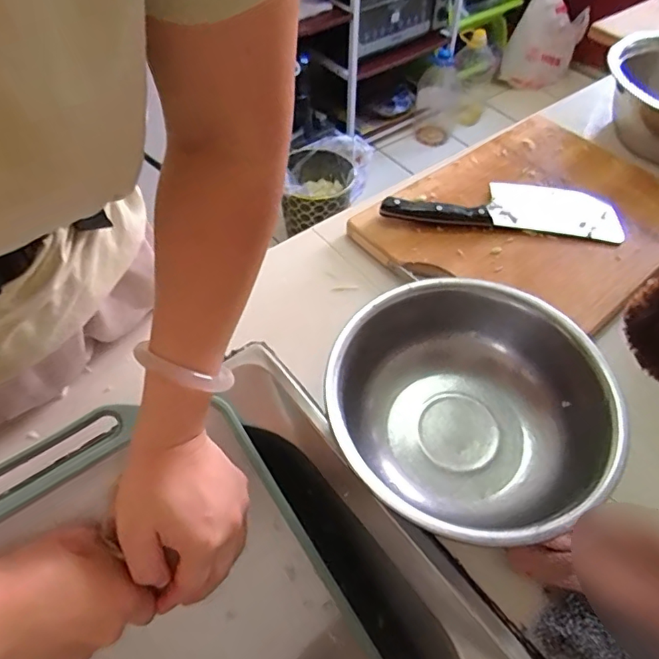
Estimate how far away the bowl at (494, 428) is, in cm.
42.5
